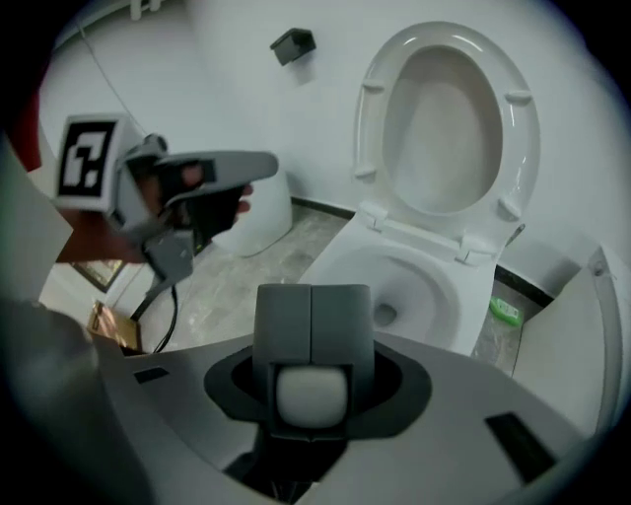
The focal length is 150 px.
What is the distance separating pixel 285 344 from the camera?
67 millimetres

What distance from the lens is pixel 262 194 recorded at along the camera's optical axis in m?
0.825

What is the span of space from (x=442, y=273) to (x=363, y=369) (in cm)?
30.2

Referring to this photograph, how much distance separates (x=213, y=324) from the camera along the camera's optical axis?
2.478 ft

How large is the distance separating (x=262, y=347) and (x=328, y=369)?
35mm

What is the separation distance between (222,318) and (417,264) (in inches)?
39.18

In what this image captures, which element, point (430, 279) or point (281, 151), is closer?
point (430, 279)

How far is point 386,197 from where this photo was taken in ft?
0.968

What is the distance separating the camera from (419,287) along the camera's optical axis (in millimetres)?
341

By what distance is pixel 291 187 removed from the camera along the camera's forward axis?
123.3 cm

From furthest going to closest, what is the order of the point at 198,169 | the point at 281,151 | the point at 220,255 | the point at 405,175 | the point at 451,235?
1. the point at 220,255
2. the point at 281,151
3. the point at 405,175
4. the point at 451,235
5. the point at 198,169

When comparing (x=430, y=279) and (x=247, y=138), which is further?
(x=247, y=138)

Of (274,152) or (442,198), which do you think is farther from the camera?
(274,152)

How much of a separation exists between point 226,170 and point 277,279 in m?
0.807

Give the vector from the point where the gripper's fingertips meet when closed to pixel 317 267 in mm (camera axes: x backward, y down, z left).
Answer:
(-226, -20, -9)

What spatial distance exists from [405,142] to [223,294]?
1157mm

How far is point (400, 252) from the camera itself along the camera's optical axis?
321 millimetres

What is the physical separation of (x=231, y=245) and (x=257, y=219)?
0.261 m

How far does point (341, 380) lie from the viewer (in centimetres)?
6.0

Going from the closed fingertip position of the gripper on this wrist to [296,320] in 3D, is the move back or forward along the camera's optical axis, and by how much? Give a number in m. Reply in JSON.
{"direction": "back", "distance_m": 0.034}

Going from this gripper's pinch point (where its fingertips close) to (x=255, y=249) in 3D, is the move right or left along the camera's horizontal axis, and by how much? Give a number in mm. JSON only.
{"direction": "left", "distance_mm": 427}

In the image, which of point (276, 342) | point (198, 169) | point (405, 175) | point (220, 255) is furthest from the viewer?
point (220, 255)

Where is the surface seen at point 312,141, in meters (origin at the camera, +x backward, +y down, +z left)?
(-0.764, -0.660, 0.028)

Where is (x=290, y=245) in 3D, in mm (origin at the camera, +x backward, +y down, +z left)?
(-1032, -56, 185)

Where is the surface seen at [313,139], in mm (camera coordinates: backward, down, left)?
(-749, -661, 22)

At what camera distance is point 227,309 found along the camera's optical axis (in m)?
0.807

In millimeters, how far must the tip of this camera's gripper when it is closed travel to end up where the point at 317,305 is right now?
41
